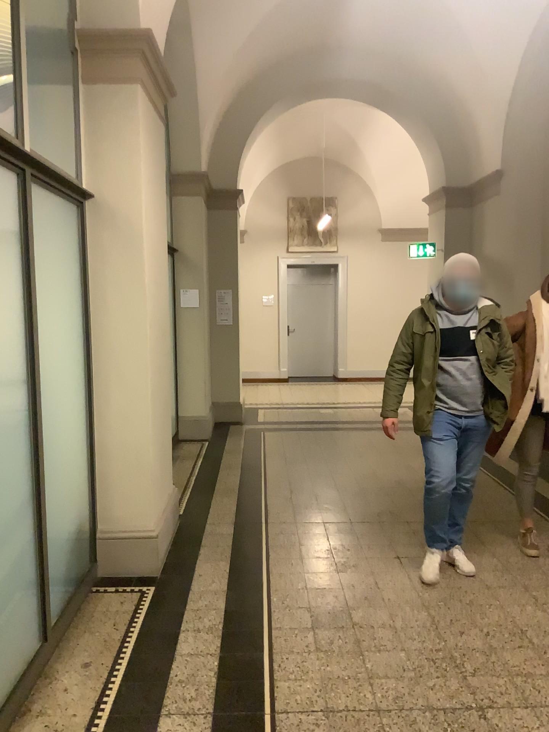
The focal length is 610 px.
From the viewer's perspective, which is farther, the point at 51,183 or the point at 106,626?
the point at 106,626

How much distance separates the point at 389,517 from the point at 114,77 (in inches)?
134

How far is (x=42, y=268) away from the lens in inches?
117

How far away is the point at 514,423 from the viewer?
3.43 metres

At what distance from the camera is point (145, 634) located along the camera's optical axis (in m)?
2.90

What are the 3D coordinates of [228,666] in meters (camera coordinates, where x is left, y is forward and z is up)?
(0.19, 2.64, -1.34)

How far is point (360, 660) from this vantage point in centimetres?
269

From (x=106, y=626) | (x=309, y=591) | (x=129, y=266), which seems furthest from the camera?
(x=129, y=266)

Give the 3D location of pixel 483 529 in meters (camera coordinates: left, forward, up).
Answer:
(-1.47, 4.25, -1.20)

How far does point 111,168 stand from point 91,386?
1.23m

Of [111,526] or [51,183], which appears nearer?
[51,183]

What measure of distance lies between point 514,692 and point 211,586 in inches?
63.4

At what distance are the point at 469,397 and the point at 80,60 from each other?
2823mm

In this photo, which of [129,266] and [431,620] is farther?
[129,266]

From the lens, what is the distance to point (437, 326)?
342cm

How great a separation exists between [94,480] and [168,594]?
0.78m

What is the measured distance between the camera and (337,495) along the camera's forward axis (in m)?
4.94

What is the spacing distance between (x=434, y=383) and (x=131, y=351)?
5.77 ft

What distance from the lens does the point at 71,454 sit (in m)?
3.32

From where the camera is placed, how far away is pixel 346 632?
2.91m

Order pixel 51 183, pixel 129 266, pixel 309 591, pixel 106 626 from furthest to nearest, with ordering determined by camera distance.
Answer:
1. pixel 129 266
2. pixel 309 591
3. pixel 106 626
4. pixel 51 183

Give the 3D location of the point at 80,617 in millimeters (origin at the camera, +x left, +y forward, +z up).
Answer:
(958, 3014, -1288)

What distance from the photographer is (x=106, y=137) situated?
3.38m
